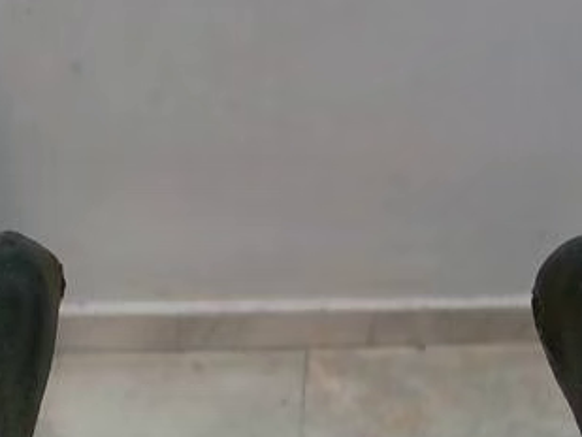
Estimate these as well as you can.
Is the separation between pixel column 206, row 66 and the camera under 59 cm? No.
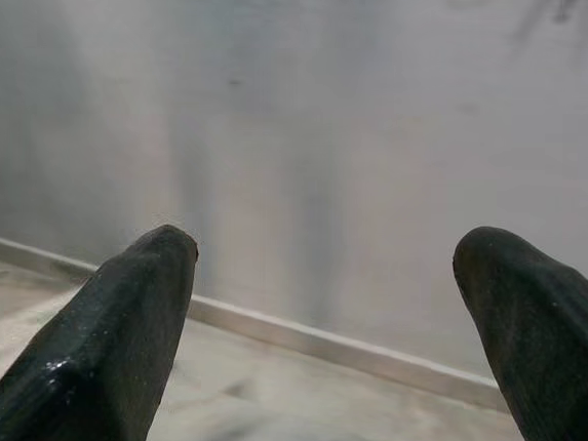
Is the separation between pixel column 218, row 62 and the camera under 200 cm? Yes.
